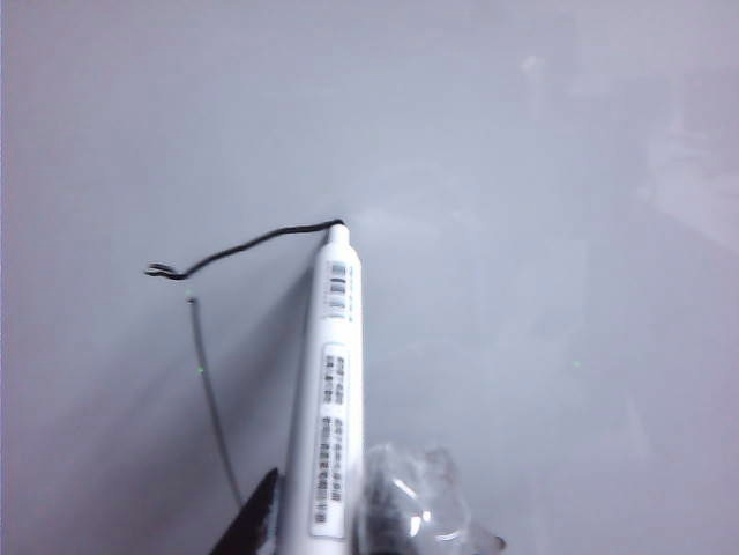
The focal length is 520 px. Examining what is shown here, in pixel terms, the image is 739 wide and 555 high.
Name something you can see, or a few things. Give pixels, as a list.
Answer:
- white marker pen (329,394)

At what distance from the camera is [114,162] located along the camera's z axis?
0.555 ft
